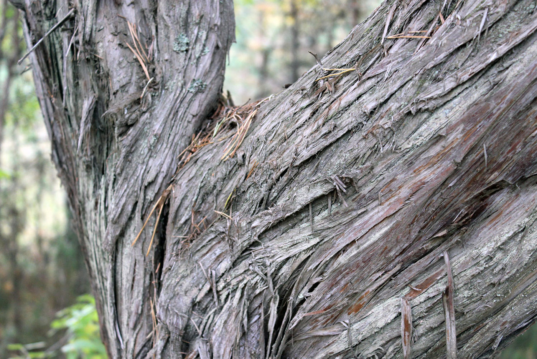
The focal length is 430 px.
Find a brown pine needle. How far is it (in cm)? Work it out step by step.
Pixel: (154, 228)
Opposite edges: (146, 256), (162, 203)
Span in the image = √((162 - 146)² + (256 - 203)²) = 55 px
Physical span ≈ 4.5 cm
Depth = focal length · physical span / span in the image = 430 · 4.5 / 55 = 35.2 cm
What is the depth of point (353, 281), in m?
0.286
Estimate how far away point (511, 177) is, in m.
0.255
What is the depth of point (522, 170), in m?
0.253
